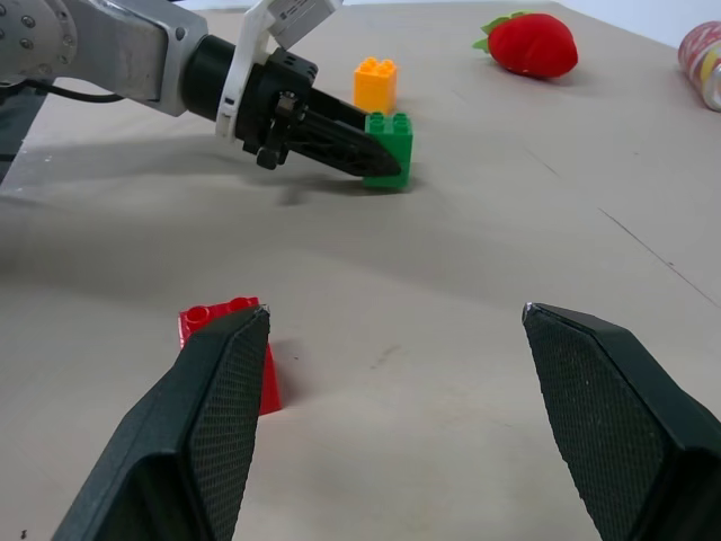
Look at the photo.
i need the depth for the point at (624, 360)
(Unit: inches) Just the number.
2.8
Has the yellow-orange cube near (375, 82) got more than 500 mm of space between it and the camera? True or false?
false
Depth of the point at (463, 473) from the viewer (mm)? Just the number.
158
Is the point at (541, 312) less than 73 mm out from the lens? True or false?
false
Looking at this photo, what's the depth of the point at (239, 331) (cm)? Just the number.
8.1
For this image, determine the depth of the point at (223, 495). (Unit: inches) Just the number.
2.8
